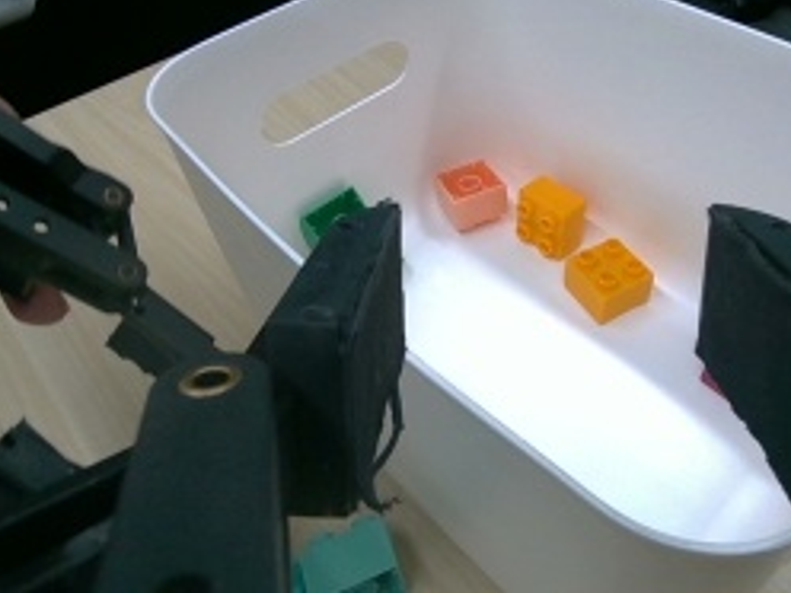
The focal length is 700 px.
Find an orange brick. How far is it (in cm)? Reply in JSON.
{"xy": [610, 278], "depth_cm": 33.4}
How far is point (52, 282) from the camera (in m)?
0.182
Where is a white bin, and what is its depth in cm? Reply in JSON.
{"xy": [706, 138], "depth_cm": 30.0}
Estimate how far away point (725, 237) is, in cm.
9.1
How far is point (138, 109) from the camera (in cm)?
49.4
